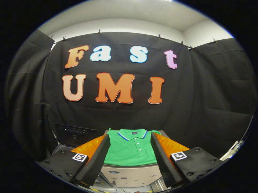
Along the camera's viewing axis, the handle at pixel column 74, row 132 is 489 millimeters out.
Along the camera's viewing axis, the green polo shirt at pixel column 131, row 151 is 317 millimeters out.
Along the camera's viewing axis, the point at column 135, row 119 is 890 millimeters out.
